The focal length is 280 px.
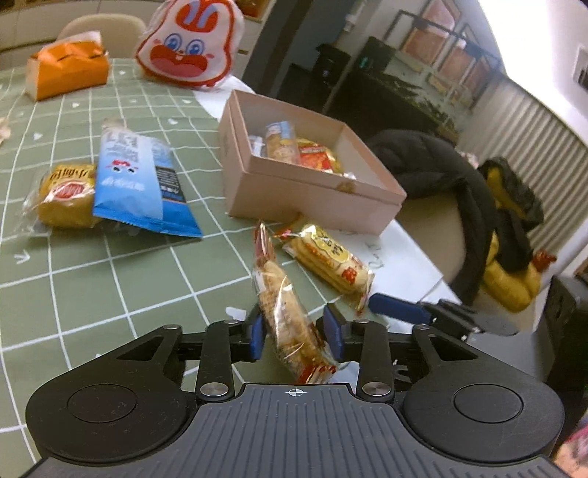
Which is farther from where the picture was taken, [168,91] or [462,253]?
[462,253]

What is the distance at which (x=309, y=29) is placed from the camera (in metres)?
2.292

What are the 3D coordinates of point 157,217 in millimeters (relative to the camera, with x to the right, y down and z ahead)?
(-104, -19, 189)

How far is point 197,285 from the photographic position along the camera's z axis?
19.1 centimetres

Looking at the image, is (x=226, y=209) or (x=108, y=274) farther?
(x=226, y=209)

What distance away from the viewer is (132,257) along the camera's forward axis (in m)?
0.180

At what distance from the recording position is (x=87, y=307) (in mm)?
138

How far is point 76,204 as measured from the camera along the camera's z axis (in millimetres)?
153

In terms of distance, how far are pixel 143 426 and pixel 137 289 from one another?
0.473 feet

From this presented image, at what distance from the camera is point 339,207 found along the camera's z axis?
0.290 m

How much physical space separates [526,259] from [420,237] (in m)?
1.504

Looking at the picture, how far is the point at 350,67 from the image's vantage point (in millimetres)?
1968

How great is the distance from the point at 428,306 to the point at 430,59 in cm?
319.1

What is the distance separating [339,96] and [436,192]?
1934mm

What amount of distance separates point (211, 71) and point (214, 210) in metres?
0.376

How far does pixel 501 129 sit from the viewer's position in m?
3.060

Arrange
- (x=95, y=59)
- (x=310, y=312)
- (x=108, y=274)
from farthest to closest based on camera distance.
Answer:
(x=95, y=59)
(x=310, y=312)
(x=108, y=274)

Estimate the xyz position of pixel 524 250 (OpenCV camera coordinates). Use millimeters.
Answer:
(1571, 51, 1388)

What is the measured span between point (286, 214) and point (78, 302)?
20.5 cm

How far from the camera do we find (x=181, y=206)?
8.42 inches

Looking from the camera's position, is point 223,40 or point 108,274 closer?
point 108,274

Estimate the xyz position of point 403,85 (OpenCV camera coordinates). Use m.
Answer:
(0.889, -1.290, 1.853)

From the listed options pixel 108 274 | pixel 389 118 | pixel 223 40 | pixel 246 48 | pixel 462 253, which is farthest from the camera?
pixel 389 118
